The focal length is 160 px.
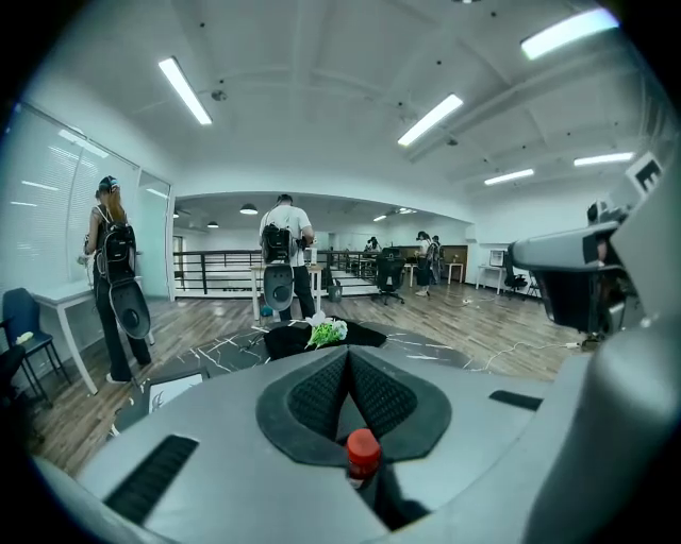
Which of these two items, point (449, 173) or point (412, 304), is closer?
point (412, 304)

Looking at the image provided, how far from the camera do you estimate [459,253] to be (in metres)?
4.85

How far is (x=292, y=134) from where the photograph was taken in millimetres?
2571

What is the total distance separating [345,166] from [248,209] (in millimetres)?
2773

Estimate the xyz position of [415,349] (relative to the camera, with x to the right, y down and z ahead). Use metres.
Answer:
(0.205, 0.232, 0.411)

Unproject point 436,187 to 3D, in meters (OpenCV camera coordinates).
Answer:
(2.493, -2.203, 3.690)

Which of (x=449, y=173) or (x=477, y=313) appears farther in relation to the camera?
(x=449, y=173)

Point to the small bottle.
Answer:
[364,452]

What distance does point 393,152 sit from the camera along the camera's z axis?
3.23 meters

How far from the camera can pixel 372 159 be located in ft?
10.29

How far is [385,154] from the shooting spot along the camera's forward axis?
125.60 inches

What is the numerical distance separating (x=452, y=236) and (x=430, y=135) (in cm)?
368.2

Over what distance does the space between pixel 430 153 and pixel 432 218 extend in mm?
2860

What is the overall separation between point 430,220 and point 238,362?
651.0 centimetres

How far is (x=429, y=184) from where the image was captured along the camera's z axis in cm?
361.7

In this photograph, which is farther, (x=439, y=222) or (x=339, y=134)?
(x=439, y=222)

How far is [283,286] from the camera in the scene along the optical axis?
1519 mm

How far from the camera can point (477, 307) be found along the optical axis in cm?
260.2
